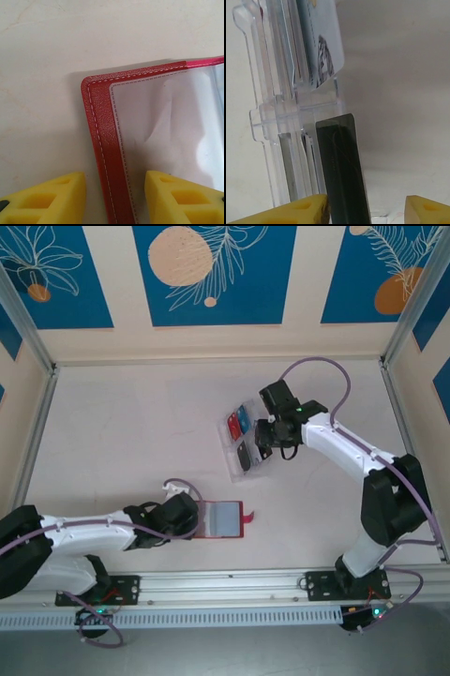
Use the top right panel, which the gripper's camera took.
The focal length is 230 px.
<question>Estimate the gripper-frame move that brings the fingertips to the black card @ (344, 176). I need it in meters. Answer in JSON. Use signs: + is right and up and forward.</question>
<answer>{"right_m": -0.011, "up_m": 0.003, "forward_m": 0.015}</answer>
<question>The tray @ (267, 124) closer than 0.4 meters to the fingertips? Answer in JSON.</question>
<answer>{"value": true}</answer>
